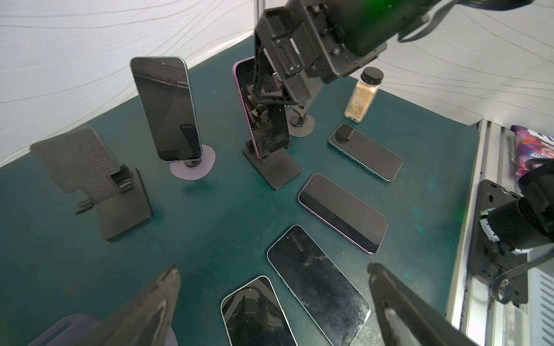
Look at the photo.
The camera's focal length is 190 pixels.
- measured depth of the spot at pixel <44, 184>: 347 millimetres.
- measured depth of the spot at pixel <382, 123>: 467 millimetres.
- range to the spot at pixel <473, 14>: 390 millimetres.
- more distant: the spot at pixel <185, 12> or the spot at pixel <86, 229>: The spot at pixel <185, 12>.
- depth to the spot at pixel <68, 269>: 276 millimetres.
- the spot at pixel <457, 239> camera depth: 322 millimetres.
